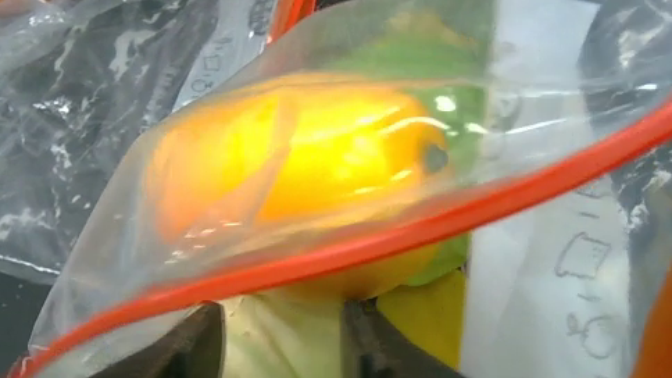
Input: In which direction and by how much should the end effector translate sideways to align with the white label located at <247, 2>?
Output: left by 27 mm
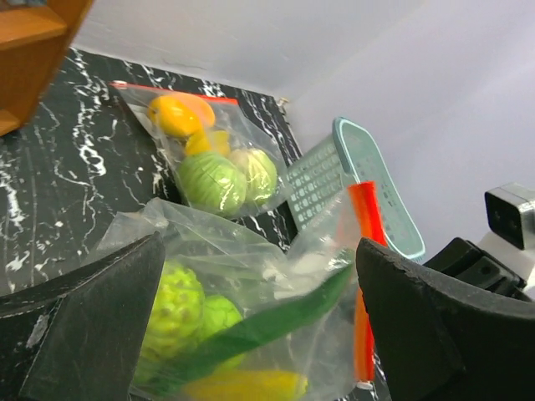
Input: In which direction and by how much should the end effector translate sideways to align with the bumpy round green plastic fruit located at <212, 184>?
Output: left by 62 mm
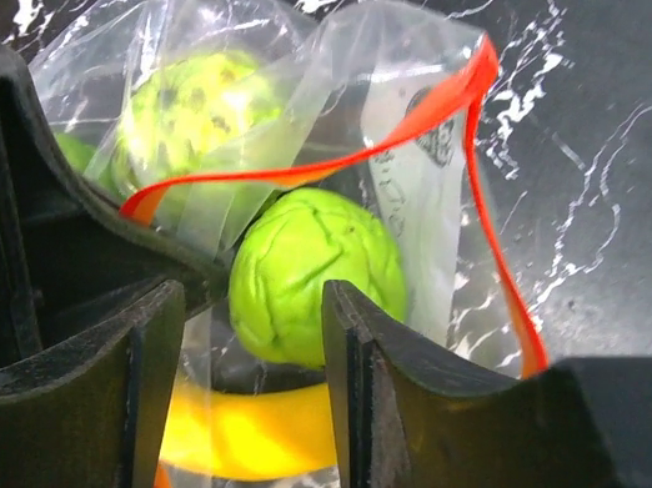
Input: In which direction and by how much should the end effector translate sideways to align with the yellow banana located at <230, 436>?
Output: left by 11 mm
